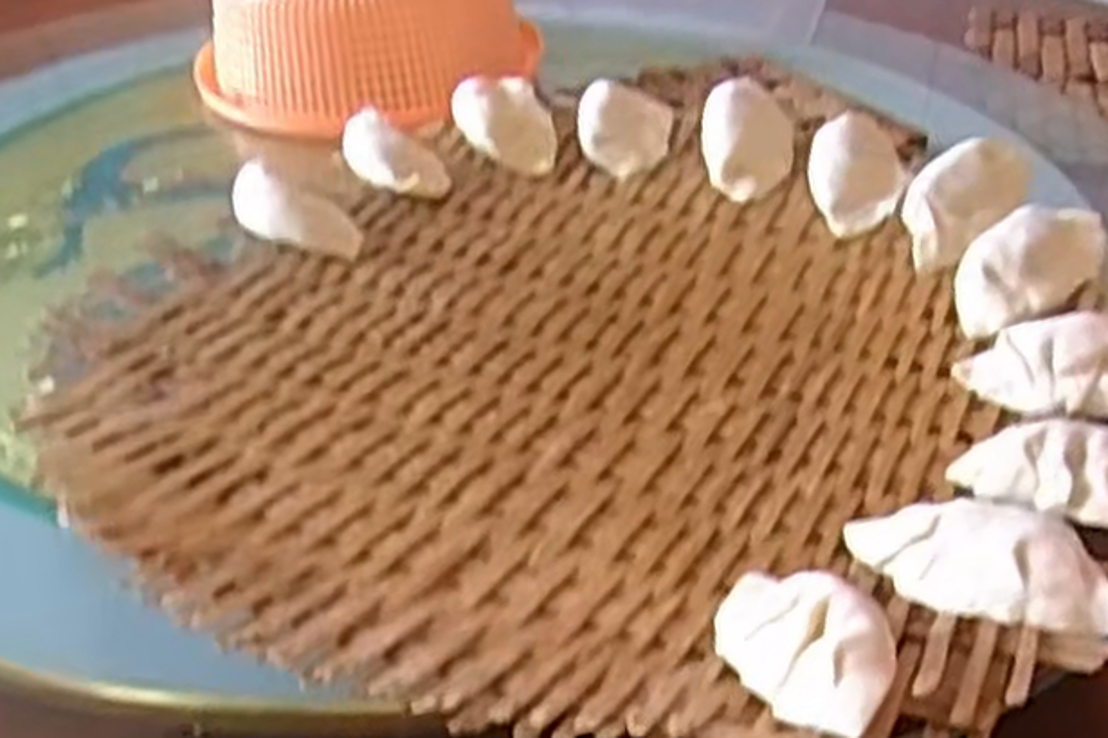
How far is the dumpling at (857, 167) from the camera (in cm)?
56.5
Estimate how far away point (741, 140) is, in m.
0.574
